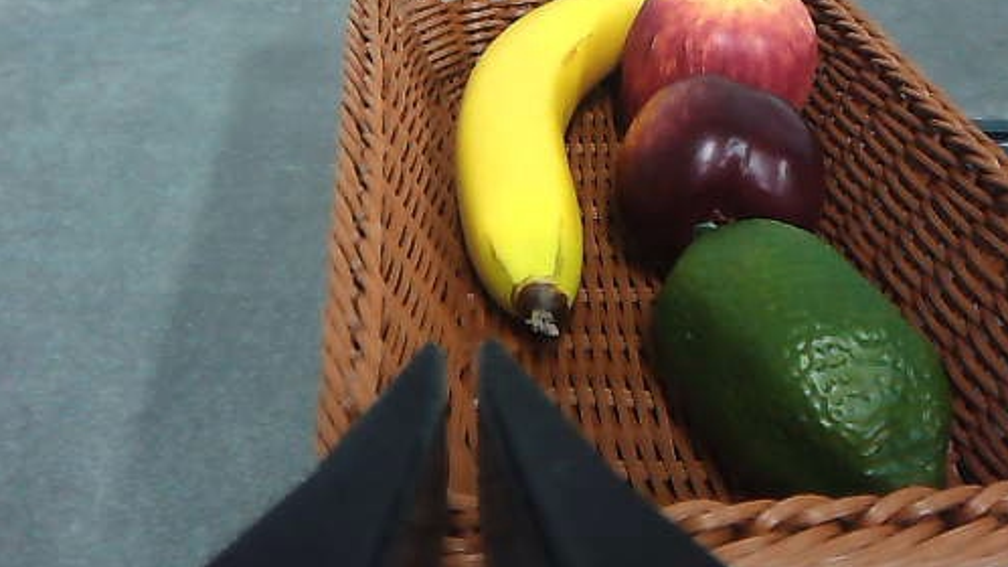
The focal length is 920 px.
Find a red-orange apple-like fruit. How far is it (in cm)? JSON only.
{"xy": [721, 31], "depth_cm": 31.9}
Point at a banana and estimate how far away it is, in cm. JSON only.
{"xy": [527, 150], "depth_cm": 29.9}
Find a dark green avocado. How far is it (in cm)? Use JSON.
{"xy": [802, 361], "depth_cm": 21.1}
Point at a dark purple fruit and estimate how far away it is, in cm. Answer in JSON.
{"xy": [715, 158], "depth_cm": 27.7}
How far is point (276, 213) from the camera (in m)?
0.35
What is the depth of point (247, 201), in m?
0.36
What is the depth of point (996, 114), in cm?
41.9
